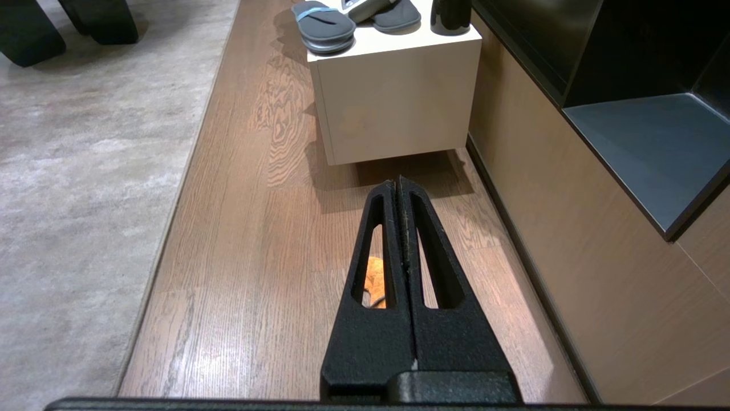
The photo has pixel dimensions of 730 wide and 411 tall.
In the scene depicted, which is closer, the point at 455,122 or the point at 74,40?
the point at 455,122

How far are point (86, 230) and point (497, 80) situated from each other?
1.172 metres

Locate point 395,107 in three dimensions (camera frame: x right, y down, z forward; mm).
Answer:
(83, -225, 881)

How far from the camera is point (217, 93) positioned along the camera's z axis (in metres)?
1.494

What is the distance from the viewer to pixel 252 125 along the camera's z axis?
1324 millimetres

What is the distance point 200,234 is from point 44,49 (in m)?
1.606

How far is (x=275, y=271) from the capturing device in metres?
0.893

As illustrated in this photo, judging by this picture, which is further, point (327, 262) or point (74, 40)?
point (74, 40)

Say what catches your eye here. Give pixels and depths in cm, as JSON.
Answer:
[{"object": "cloth", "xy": [374, 279], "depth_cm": 81.1}]

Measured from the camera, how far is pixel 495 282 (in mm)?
827

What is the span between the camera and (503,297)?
0.800m

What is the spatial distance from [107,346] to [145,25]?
1.923 metres

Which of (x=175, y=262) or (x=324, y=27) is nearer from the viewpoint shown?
(x=324, y=27)

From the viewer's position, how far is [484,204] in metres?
0.989

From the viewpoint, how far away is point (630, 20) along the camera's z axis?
55.0cm

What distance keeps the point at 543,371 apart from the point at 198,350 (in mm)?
704

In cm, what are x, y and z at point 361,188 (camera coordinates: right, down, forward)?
(0.3, -3.7, 107.2)

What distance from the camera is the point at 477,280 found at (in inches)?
32.92
